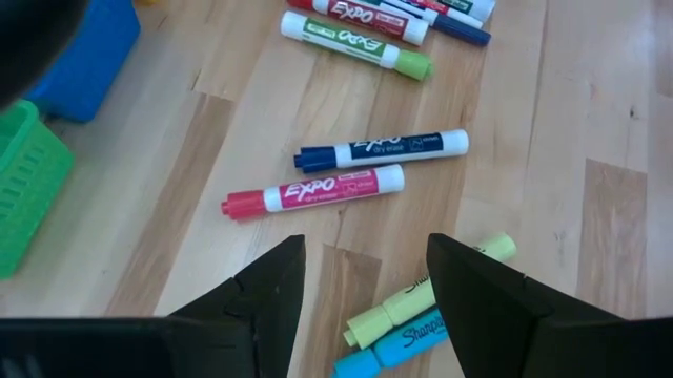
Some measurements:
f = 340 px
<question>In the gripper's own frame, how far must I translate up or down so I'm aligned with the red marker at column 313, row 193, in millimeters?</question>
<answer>Go 21 mm down.</answer>
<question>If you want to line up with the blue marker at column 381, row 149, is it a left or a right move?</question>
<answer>Hmm, right.</answer>
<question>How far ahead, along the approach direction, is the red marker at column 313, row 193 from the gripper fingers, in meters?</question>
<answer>The red marker at column 313, row 193 is 0.111 m ahead.</answer>
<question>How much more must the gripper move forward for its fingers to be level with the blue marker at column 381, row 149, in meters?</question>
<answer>0.131 m from the fingertips.</answer>
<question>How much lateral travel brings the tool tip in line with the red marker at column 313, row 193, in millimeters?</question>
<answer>27 mm to the left, roughly.</answer>
